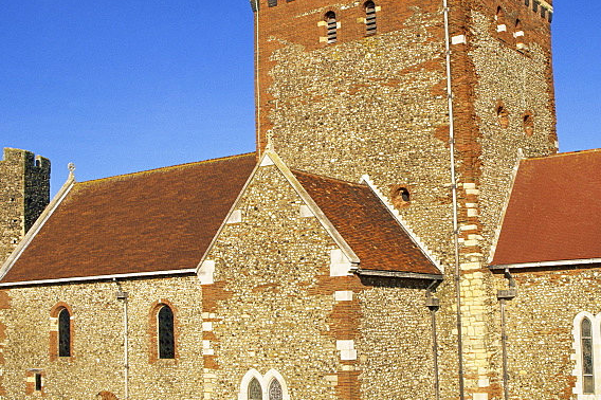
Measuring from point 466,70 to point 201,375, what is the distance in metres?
11.3

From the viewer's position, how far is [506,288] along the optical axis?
19.3m

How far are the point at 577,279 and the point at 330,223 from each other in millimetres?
6231

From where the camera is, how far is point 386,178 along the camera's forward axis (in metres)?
20.9

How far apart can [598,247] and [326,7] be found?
396 inches

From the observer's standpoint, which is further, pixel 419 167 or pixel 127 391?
pixel 127 391

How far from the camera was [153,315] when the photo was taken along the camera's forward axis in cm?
2435

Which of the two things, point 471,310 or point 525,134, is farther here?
point 525,134

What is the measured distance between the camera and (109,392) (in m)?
25.2

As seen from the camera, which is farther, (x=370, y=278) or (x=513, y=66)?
(x=513, y=66)

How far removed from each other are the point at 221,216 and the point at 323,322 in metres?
9.30

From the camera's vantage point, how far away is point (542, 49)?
79.4 ft

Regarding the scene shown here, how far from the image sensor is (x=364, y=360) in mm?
16784

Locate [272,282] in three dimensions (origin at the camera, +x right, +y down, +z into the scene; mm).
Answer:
(-618, 1834, 17675)

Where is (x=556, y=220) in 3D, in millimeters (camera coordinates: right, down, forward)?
(6530, 525, 19769)

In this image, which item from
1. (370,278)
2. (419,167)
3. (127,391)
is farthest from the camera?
(127,391)

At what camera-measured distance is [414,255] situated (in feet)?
63.6

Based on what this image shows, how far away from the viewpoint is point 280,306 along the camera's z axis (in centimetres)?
1745

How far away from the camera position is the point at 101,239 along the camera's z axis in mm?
28053

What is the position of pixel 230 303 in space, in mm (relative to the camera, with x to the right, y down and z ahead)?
(-1614, 2383, 18310)

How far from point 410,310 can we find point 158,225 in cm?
1118

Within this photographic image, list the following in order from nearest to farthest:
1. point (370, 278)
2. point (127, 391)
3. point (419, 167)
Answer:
point (370, 278), point (419, 167), point (127, 391)

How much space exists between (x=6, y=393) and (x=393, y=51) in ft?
60.6
